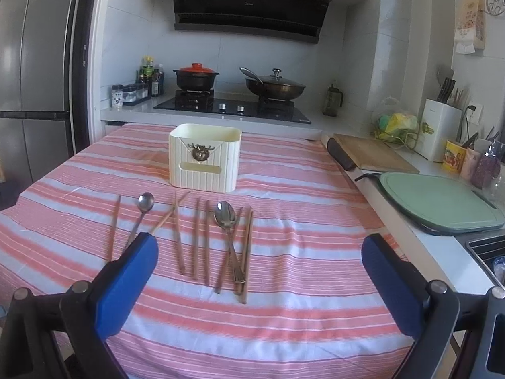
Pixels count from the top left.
Prompt: How much distance separates the camera from the cream utensil holder at 203,153?
A: 527 millimeters
B: 374 millimeters
Response: A: 527 millimeters

Prompt: how wide is the cream utensil holder at 203,153, more than 100 millimeters?
A: Yes
B: No
Response: A: Yes

Prompt: If I'm looking through this camera, how far away is the metal spoon at 223,213?
A: 236 millimeters
B: 463 millimeters
C: 908 millimeters
Response: B: 463 millimeters

Prompt: How far off is the wooden board at 371,155 from whoever took this picture?
A: 724 millimeters
B: 1038 millimeters
C: 505 millimeters
D: 1489 millimeters
Response: A: 724 millimeters

